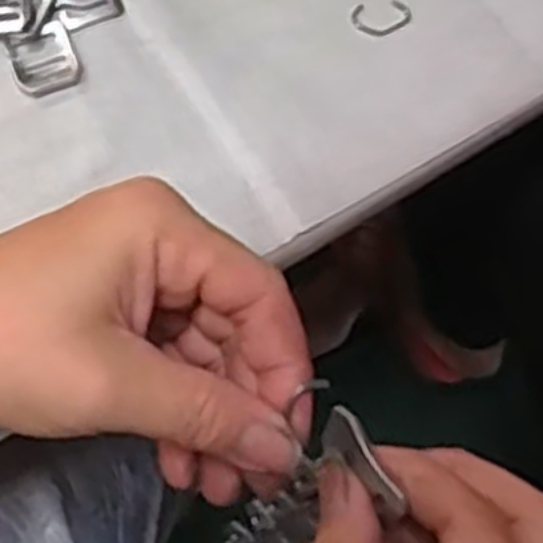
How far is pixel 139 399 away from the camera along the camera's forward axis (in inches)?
10.35

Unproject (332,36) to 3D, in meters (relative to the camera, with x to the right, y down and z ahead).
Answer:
(0.029, -0.114, 0.488)

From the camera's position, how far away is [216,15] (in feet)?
1.576

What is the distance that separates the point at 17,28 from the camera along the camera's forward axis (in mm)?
453

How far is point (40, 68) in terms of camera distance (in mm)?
453

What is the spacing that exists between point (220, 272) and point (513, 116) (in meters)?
0.260

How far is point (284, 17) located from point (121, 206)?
0.797 ft

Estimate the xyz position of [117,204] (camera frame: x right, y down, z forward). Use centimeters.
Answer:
(-4.2, -1.8, 27.4)

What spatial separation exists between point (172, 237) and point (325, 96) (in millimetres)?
227

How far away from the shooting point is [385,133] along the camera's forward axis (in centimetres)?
47.7

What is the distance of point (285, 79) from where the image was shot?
47.8 cm

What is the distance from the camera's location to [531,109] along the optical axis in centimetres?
49.4

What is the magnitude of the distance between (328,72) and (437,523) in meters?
0.259

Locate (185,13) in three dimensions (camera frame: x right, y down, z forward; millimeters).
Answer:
(-41, -124, 478)

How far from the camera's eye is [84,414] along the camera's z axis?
260mm

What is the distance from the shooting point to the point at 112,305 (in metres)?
0.265
